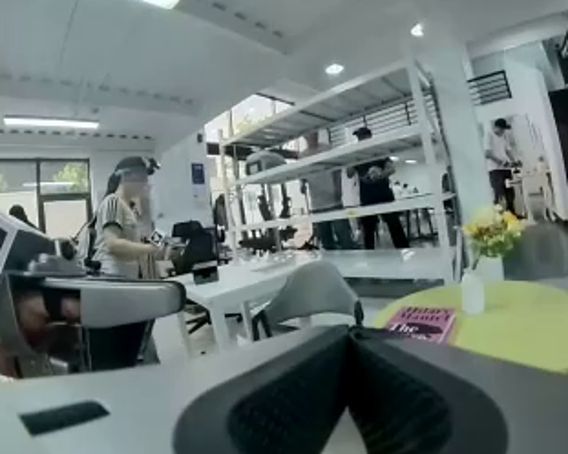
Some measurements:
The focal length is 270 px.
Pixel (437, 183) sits 1.34 meters from the camera.
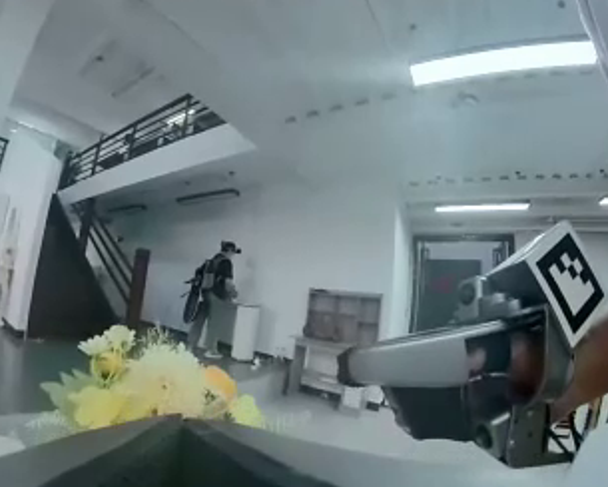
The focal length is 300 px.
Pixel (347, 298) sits 3.73 meters from the camera.
